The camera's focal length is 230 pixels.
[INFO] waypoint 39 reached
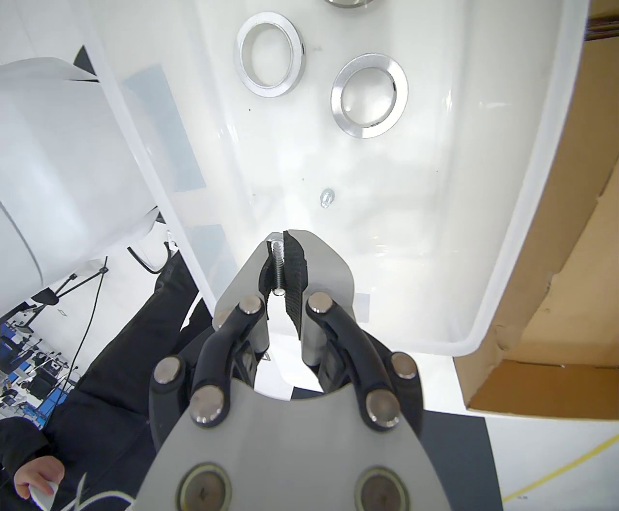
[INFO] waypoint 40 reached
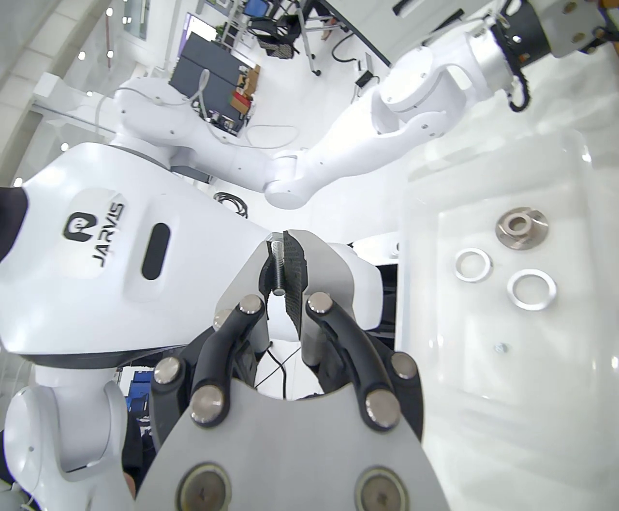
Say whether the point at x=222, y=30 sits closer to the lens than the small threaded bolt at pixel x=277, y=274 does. No.
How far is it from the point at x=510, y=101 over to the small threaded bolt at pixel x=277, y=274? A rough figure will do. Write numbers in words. Fourteen inches.
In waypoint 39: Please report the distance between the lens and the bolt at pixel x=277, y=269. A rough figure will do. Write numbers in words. Five inches.
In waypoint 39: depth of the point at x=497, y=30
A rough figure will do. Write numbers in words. Five inches.
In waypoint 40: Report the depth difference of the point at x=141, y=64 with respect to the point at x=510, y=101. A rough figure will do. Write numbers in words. One hundred sixty-seven inches.
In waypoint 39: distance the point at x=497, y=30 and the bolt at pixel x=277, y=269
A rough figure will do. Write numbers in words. Eight inches.
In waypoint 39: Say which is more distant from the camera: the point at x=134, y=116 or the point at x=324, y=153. The point at x=324, y=153.
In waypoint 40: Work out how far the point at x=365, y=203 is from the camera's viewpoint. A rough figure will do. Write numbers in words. Fifty-eight inches.
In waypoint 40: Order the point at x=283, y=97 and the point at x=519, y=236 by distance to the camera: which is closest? The point at x=519, y=236.
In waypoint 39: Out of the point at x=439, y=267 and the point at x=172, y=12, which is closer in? The point at x=172, y=12.
